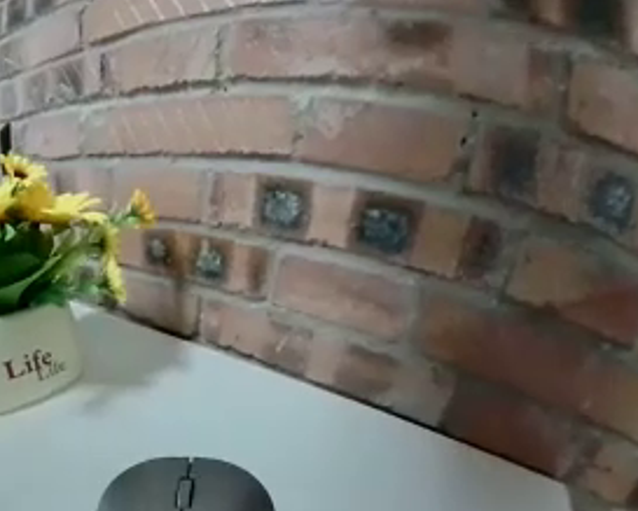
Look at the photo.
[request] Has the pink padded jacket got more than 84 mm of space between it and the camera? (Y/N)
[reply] Not in view.
